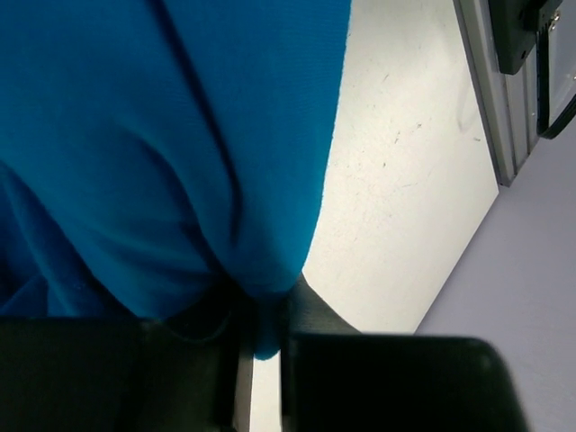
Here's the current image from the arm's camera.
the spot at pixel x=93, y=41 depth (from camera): 8 cm
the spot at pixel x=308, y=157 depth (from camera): 10 cm
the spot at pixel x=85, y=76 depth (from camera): 8 cm
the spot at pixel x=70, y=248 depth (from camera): 11 cm
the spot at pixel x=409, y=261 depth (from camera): 31 cm
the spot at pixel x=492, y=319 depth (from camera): 40 cm
